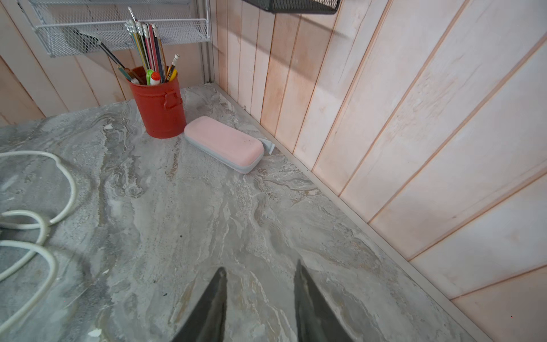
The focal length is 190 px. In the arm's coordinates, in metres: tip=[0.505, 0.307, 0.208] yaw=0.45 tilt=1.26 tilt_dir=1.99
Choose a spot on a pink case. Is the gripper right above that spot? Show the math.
Pink case: at (232, 146)
Going straight down, the gripper lands at: (246, 335)
Gap right in the picture ≈ -0.047 m
Gap up in the picture ≈ 0.265 m
Picture right, in the arm's axes = (cos(yaw), sin(yaw)) = (cos(0.45), sin(0.45)) = (0.900, 0.435)
Picture up, in the arm's axes = (-sin(yaw), cos(yaw)) = (-0.435, 0.900)
Move = gap right × picture right + gap up × picture up = -0.047 × (0.900, 0.435) + 0.265 × (-0.435, 0.900) = (-0.158, 0.218) m
Target = tip + move = (0.505, 0.307) + (-0.158, 0.218) = (0.347, 0.525) m
Length of the move = √((-0.158)² + 0.218²) = 0.269 m
Lined up (within 0.02 m)? 0.269 ≥ 0.02, so no
